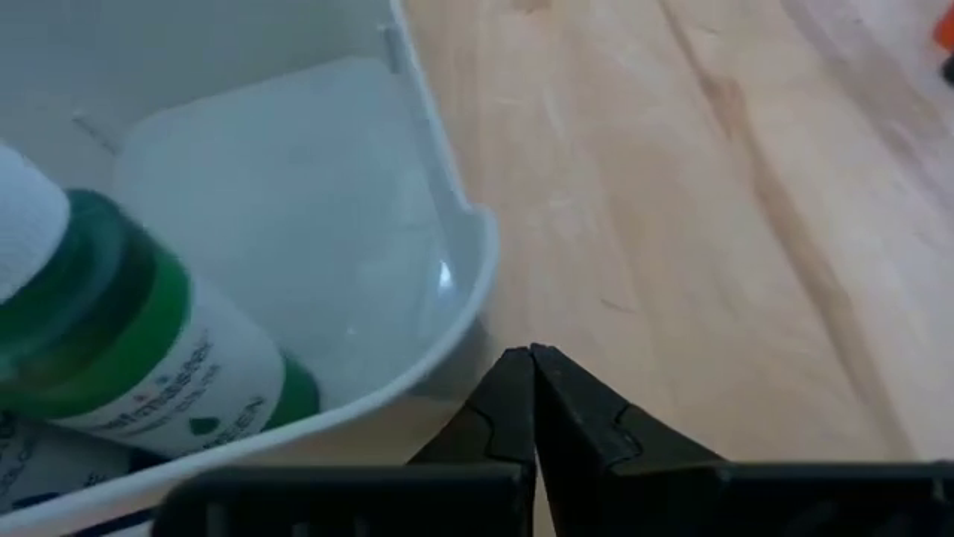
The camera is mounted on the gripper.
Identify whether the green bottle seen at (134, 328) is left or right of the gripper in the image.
Left
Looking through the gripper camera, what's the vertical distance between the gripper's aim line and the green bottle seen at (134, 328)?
Up by 0.021 m
